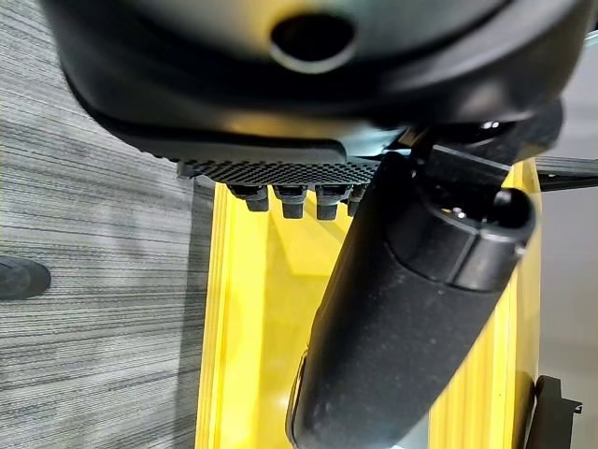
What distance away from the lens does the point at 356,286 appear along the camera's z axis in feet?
0.27

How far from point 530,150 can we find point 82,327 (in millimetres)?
620

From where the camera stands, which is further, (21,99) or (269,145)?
(21,99)

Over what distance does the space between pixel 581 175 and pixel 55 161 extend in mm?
896

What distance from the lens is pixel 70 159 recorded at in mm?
459

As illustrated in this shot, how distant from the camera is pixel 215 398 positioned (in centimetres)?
46.0

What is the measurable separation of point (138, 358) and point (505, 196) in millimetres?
636

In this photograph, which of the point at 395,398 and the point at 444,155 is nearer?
the point at 444,155

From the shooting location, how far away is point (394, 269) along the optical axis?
75 millimetres

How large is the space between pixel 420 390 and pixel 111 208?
1.860ft

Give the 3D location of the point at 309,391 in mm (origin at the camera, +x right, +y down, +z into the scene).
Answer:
(-1, 57, 103)

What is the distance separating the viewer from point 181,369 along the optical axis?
582 millimetres

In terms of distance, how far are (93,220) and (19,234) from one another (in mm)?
94

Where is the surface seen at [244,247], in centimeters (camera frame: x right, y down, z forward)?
(-11.9, 2.2, 49.8)

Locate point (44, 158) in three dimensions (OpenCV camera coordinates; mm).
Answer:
(-413, -118, 436)

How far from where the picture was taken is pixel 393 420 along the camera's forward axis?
0.09 m

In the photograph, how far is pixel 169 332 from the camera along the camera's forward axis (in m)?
0.56

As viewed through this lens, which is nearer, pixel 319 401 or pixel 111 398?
pixel 319 401

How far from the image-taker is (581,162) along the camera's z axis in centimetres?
51.1

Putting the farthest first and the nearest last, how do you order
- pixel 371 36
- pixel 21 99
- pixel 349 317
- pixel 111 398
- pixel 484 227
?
pixel 111 398
pixel 21 99
pixel 349 317
pixel 484 227
pixel 371 36

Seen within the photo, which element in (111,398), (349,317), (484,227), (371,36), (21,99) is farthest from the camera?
(111,398)

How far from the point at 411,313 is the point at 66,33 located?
0.295 ft

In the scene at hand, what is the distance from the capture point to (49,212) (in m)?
0.44
